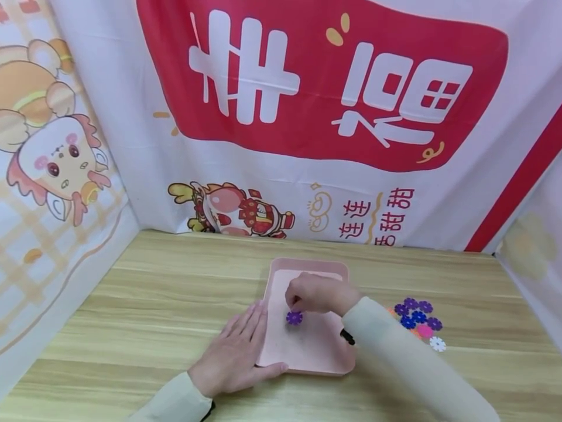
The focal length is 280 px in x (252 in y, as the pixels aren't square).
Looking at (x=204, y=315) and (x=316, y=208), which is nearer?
(x=204, y=315)

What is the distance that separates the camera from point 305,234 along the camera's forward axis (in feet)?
2.598

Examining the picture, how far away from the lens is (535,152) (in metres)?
0.563

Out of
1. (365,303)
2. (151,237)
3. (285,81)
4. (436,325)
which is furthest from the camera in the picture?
(151,237)

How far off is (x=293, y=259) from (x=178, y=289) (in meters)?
0.279

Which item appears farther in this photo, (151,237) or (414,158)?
(151,237)

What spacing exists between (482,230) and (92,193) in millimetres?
937

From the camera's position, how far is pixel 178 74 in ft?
1.794

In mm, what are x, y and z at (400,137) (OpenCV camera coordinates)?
(254, -173, 573)

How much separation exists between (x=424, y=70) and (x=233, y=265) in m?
0.622

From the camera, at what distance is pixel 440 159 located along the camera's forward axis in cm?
60.4

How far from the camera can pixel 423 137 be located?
56.7 cm

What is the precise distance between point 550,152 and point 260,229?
0.711m

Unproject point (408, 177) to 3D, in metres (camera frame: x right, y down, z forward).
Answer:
(0.304, -0.088, 0.647)

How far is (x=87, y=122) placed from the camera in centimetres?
58.7

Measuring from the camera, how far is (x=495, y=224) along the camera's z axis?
2.293 feet

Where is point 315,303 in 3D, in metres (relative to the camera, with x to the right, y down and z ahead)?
(0.059, 0.174, 0.473)

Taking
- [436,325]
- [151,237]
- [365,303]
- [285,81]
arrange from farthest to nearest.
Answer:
[151,237] → [436,325] → [285,81] → [365,303]

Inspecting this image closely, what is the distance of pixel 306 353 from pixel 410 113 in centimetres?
55.3

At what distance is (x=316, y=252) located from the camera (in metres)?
0.764

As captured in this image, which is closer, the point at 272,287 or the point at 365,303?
the point at 365,303

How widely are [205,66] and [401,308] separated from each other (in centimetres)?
68.5

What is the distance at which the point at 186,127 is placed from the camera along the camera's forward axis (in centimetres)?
62.4
